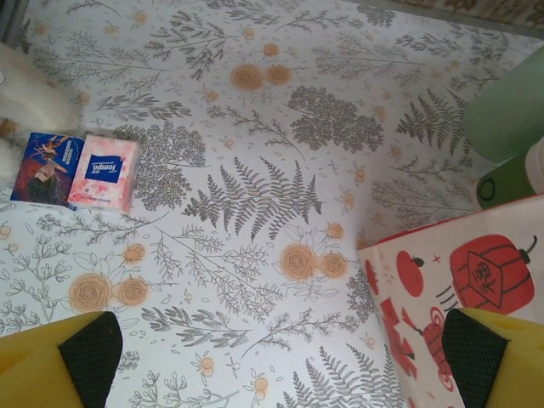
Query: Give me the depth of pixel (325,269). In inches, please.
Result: Depth: 14.7in.
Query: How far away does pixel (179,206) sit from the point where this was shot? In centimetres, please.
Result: About 36.7cm.
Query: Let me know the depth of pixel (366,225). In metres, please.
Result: Depth: 0.393m.
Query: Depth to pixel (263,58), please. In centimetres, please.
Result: Maybe 43.3cm.
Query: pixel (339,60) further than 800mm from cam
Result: no
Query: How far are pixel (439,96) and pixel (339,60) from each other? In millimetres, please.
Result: approx 149mm
